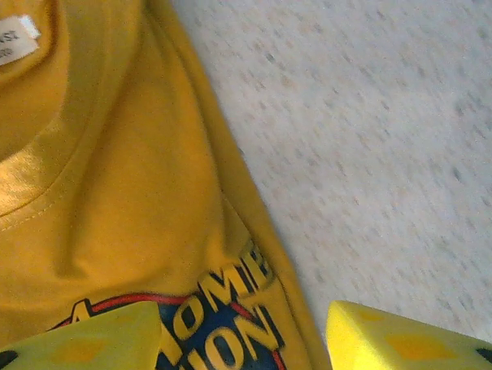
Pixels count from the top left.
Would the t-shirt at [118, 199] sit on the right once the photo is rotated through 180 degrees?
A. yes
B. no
A.
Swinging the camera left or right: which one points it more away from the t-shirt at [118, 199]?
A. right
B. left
A.
